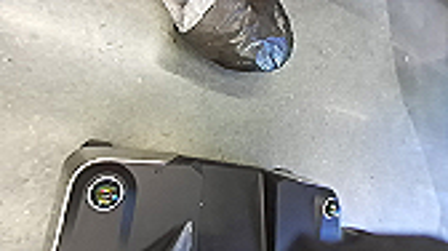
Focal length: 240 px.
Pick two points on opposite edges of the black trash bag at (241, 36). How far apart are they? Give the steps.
Actual size ≈ 31.9 cm
Endpoints: (182, 36), (292, 36)
Size in pixels = 292 − 182 = 110 px
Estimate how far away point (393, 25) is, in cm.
139.1
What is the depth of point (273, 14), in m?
0.683
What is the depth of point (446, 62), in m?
1.702
